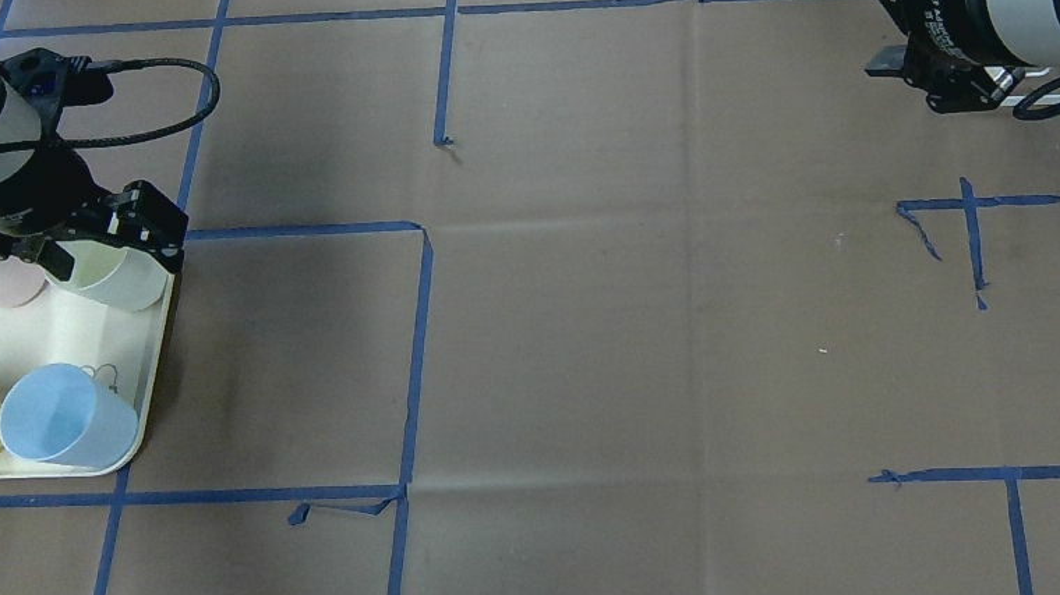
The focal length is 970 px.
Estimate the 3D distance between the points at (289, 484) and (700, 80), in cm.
51.4
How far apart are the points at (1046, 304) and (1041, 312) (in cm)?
0.9
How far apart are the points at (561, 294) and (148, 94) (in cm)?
48.4
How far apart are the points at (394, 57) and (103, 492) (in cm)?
46.8
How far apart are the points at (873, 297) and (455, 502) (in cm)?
38.9
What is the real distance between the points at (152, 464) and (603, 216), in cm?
43.2
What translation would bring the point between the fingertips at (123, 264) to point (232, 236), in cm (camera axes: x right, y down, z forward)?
4.4, -2.2, 10.0
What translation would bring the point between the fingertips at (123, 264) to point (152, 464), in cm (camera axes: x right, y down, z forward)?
1.9, 16.8, 1.0
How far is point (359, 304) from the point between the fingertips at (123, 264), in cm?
18.9
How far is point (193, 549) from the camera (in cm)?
78.9
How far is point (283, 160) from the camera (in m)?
0.94
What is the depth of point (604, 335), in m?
0.84
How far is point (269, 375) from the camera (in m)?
0.84
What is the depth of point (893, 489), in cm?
77.4
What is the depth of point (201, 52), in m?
0.99
